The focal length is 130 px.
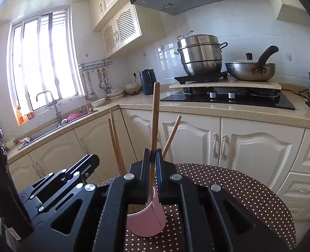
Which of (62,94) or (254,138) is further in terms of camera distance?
(62,94)

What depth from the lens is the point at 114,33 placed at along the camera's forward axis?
1069mm

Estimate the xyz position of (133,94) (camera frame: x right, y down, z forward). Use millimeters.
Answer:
(-234, -338, 1344)

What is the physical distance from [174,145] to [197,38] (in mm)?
667

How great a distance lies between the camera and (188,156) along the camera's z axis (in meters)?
0.735

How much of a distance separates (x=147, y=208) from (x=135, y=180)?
99mm

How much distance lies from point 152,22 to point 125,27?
0.265 m

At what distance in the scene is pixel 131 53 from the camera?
144.7cm

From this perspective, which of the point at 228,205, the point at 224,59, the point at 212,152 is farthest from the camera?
the point at 224,59

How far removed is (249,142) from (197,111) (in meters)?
0.280

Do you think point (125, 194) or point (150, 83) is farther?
point (150, 83)

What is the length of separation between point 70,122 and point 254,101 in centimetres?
119.2

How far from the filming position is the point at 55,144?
2.278ft

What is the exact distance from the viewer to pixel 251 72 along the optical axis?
41.9 cm

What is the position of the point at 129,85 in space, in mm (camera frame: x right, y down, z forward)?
(-316, -504, 1508)

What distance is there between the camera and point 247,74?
1.479 feet

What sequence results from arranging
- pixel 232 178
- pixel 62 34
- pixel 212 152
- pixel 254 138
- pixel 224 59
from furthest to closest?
pixel 62 34 > pixel 224 59 > pixel 212 152 > pixel 254 138 > pixel 232 178

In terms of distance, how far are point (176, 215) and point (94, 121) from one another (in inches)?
35.02

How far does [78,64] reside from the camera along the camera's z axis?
1162 mm

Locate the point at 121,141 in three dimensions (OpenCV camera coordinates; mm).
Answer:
(-303, 135, 1105)

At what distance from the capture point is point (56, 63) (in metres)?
1.033

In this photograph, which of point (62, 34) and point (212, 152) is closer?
point (212, 152)

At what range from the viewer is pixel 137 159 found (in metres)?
1.268
